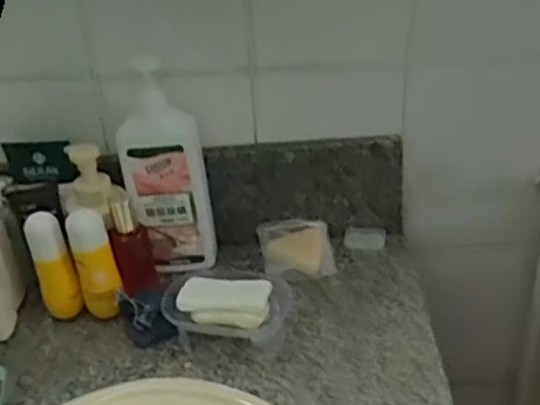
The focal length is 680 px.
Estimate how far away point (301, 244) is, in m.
0.948
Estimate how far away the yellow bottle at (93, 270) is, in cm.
83.4
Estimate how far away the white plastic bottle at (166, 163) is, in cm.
88.3
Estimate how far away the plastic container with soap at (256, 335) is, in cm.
82.3
